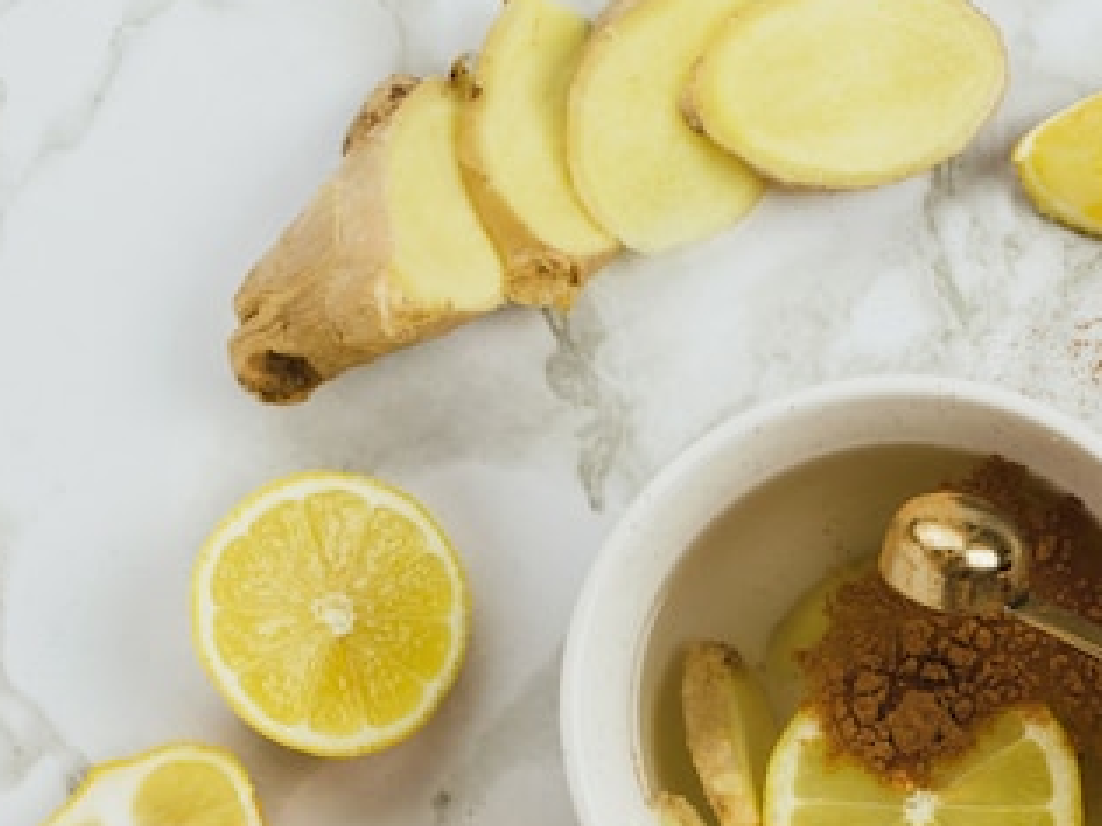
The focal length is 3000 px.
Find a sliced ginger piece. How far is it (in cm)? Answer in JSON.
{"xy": [369, 253], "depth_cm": 53.9}
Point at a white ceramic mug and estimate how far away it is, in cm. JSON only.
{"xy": [750, 579], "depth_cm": 52.5}
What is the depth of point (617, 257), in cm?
55.9
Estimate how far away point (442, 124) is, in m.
0.552
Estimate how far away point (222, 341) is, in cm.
56.5
